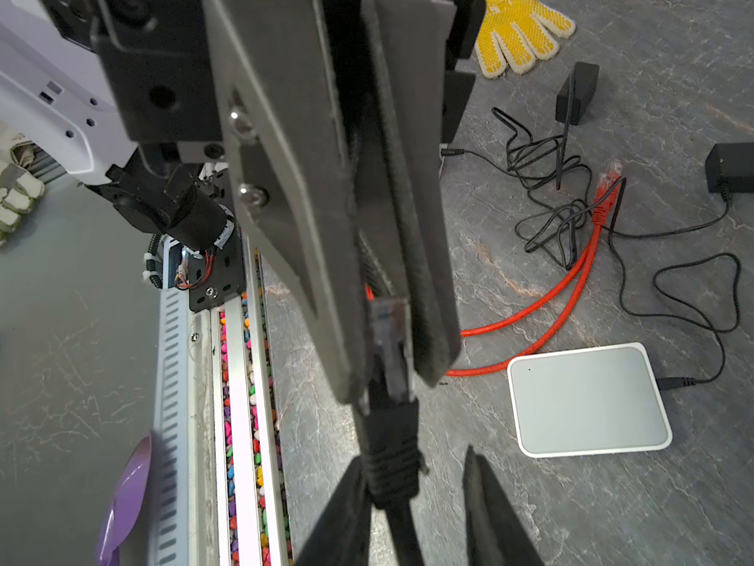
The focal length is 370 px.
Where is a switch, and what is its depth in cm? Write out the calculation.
Location: (589, 400)
Endpoints: (513, 411), (660, 394)
Size in the image = √((660 − 513)² + (411 − 394)²) = 148 px
Physical size ≈ 10.5 cm
Depth = focal length × physical size / size in the image = 370 × 10.5 / 148 = 26.2 cm
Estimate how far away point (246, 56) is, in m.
0.066
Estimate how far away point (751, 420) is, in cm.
26.1
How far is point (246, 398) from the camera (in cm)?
37.6
